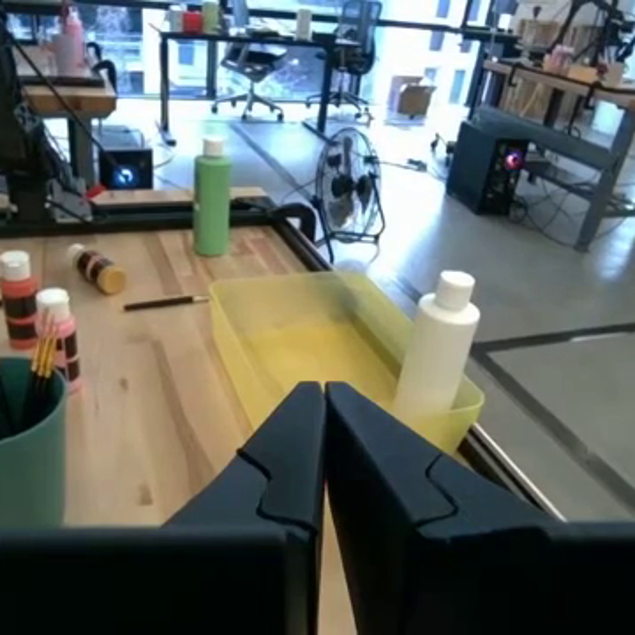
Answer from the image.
Which way across the photo must the tray at (309, 327) be dragged so that it reaches the white bottle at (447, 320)? Answer right or left.
=> Right
Depth from the camera, the white bottle as reference: is the tray at (309, 327) closer or farther?
=> Farther
Is the white bottle too wide to grasp if the fingers open to 0.021 m? Write 1 for yes and 0 for no.
=> 1
